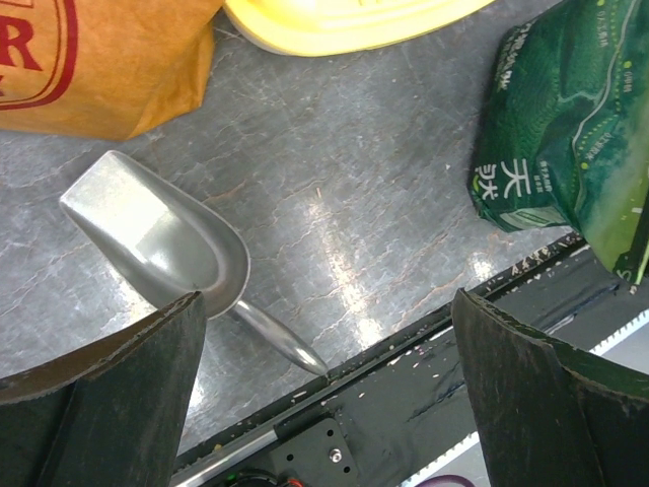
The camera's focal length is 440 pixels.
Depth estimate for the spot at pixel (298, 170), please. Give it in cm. 38.2
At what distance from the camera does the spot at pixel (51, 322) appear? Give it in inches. 12.9
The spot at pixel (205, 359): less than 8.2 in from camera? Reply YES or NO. NO
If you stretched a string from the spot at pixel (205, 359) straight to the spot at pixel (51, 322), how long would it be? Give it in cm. 11.7
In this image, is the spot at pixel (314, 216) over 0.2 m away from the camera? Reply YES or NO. YES
